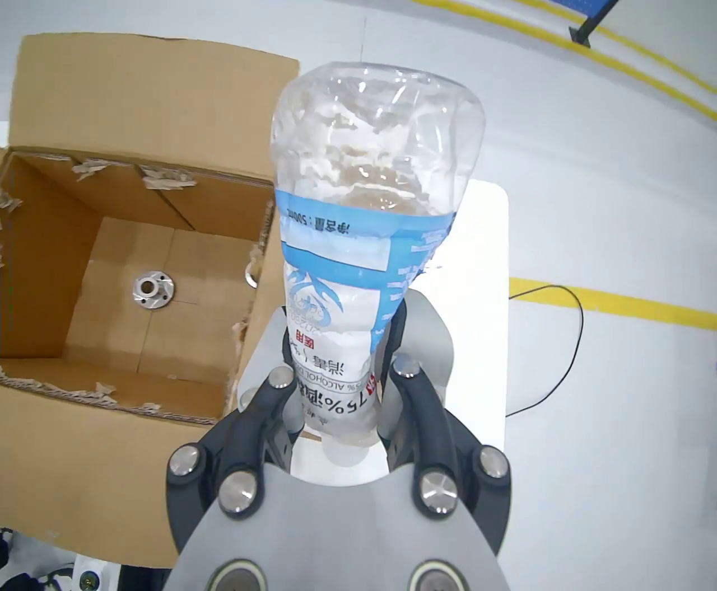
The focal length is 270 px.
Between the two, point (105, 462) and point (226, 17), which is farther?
point (226, 17)

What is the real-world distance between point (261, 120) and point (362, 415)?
0.289 metres

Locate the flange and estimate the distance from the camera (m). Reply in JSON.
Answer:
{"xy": [152, 290], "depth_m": 0.387}

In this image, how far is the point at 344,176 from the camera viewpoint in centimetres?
6.1

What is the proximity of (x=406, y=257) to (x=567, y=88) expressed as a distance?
2210 mm

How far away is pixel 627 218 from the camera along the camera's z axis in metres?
1.323

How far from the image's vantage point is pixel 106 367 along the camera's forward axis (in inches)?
14.29

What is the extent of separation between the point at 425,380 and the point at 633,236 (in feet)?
6.210

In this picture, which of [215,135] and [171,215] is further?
[171,215]

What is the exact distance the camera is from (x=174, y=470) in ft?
0.217

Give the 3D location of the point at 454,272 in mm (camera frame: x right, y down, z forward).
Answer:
(166, -35, 456)

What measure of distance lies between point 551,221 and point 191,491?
1577 mm

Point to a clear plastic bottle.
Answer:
[368, 196]

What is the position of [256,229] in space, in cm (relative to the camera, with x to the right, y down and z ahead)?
(-13.9, -9.0, 37.9)

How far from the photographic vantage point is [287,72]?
26.0 cm

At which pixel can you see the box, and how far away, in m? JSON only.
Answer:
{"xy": [140, 102], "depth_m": 0.249}

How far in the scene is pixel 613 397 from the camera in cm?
110.1

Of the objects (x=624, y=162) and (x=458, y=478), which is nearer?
(x=458, y=478)

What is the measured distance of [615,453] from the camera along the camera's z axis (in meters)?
1.056

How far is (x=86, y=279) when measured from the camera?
37.9 centimetres
